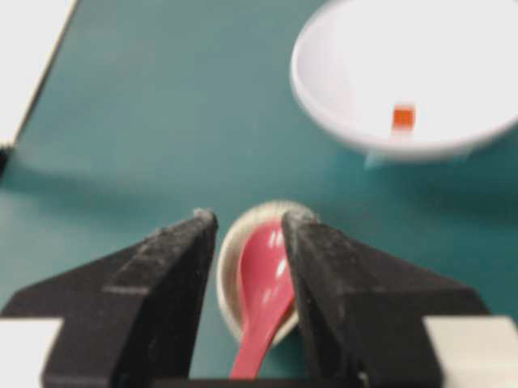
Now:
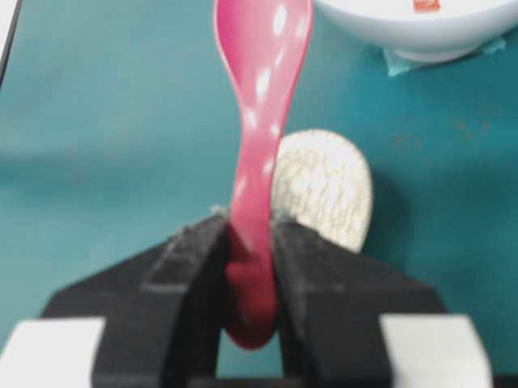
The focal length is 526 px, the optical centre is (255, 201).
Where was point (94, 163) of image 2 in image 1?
[104, 192]
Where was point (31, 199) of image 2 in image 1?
[45, 213]
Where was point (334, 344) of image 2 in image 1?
on the gripper
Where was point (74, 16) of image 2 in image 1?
[111, 47]
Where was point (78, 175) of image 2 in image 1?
[89, 200]
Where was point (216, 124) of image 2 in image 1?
[213, 178]
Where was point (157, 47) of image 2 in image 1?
[178, 93]
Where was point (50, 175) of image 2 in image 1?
[65, 195]
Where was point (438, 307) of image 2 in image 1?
on the gripper
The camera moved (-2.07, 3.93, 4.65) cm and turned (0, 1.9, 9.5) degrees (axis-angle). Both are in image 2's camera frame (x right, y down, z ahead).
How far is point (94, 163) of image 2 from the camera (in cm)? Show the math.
Same point in image 1: (104, 192)
Lens distortion: small
With the camera's turn undone = (104, 192) rotated by (0, -1.9, -9.5) degrees = (86, 219)
Shift in y = 219 - 163 = 56 px
Pixels from centre = 219 - 201 = 18 px
Depth = (focal length * move down - pixels from centre * move ahead) / shift = (526 * 3.93 - 18 * 4.65) / 56 = (2067.18 - 83.7) / 56 = 1983.48 / 56 = 35.4 cm
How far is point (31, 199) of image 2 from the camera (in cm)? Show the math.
Same point in image 1: (45, 213)
Lens distortion: small
With the camera's turn undone = (45, 213) rotated by (0, -1.9, -9.5) degrees = (30, 250)
Shift in y = 250 - 199 = 51 px
Pixels from centre = 250 - 201 = 49 px
Depth = (focal length * move down - pixels from centre * move ahead) / shift = (526 * 3.93 - 49 * 4.65) / 51 = (2067.18 - 227.85) / 51 = 1839.33 / 51 = 36.1 cm
